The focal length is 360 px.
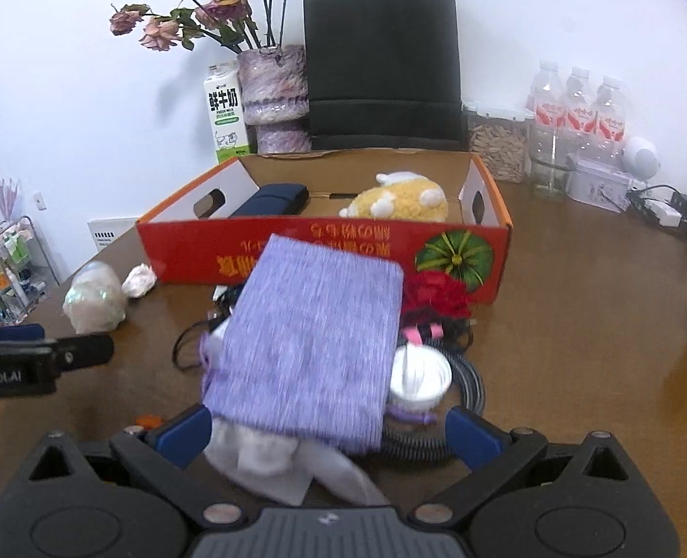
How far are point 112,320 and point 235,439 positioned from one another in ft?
0.640

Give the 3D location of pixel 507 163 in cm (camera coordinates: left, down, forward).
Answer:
(-26.7, -19.5, 52.6)

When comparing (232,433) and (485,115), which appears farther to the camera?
(485,115)

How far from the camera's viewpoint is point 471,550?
0.041 metres

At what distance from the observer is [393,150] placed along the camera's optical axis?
440mm

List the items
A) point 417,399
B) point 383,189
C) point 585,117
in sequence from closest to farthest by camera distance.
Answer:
point 417,399
point 383,189
point 585,117

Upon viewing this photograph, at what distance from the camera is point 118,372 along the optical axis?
0.787ft

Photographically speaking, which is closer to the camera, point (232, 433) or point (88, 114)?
point (232, 433)

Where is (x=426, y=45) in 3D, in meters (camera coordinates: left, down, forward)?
(-0.127, -0.361, 0.456)

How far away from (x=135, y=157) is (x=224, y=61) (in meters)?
0.420

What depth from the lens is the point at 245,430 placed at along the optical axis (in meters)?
0.162

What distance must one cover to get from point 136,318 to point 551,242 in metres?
0.448

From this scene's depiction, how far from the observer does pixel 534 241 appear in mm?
368

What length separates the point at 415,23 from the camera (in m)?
0.442

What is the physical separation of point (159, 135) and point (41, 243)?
111.8cm

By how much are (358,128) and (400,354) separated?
0.470 meters

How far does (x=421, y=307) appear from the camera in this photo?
23.6 centimetres

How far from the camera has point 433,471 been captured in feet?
0.542

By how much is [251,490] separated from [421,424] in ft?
0.329

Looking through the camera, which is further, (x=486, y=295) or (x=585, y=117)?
(x=585, y=117)

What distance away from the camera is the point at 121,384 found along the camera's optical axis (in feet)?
0.748

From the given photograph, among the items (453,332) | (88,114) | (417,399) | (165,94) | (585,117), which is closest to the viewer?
(417,399)

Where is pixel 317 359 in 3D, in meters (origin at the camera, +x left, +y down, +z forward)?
(0.014, 0.043, 0.188)
